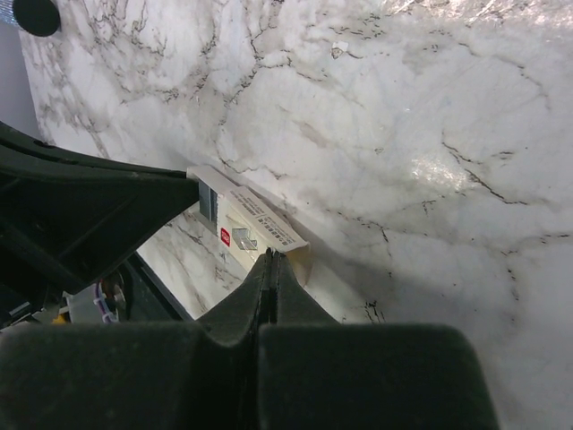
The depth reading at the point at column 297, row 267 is 6.1 inches.
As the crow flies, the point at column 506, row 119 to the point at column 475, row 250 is 1.5 inches.
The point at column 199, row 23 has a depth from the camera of 7.1 inches.
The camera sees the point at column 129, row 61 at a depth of 9.9 inches.
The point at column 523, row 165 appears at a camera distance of 3.6 inches.
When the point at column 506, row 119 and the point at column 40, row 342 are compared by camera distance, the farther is the point at column 506, row 119.
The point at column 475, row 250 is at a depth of 4.2 inches.
